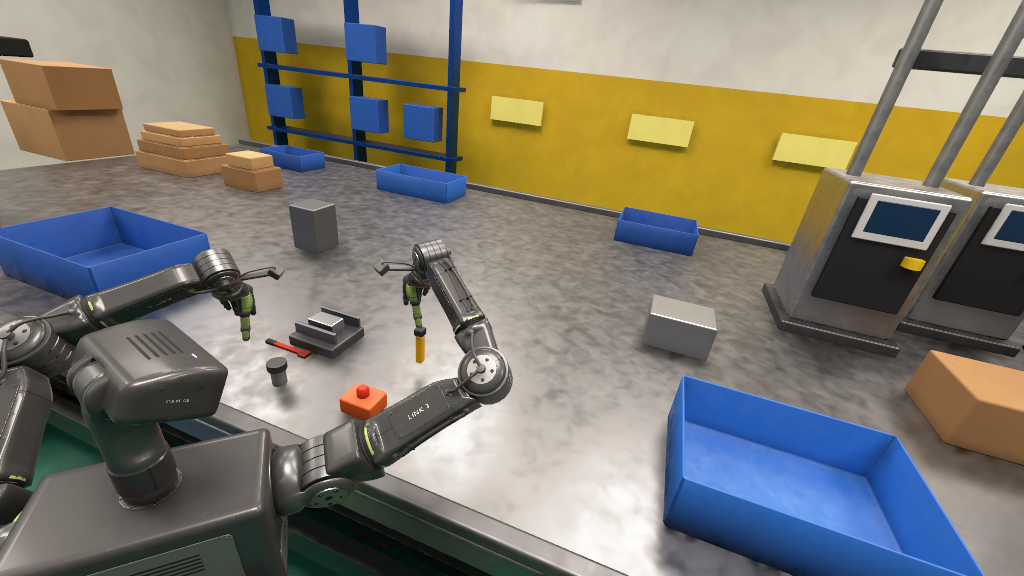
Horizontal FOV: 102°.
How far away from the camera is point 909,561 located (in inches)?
30.05

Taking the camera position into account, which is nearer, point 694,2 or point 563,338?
point 563,338

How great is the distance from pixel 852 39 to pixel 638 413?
16.124ft

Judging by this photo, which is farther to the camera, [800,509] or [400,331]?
[400,331]

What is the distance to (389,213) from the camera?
106.23 inches

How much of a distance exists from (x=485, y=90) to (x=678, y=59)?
235.0 cm

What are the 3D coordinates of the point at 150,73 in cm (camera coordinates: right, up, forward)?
(-486.8, 288.9, 561.2)

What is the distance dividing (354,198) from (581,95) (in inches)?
133.44

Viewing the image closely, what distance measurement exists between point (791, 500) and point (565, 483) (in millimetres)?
562

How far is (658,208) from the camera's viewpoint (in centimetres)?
528.9

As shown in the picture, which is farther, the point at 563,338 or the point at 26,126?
the point at 26,126

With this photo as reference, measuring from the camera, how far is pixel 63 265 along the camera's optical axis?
139.6 centimetres

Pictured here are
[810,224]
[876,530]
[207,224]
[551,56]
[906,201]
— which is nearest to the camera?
[876,530]

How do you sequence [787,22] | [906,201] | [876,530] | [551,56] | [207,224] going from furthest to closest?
1. [551,56]
2. [787,22]
3. [207,224]
4. [906,201]
5. [876,530]

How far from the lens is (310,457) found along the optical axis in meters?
0.69

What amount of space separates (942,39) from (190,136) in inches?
252.70

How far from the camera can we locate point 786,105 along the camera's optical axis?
4.43 metres

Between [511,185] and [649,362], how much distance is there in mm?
4699

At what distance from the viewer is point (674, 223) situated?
2.83m

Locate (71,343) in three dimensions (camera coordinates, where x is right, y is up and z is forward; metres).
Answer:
(-0.771, -0.097, 0.729)

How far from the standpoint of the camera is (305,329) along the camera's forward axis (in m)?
1.36

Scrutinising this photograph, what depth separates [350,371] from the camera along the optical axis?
51.12 inches

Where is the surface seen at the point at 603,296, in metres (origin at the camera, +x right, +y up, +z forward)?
(0.426, -0.040, 1.940)
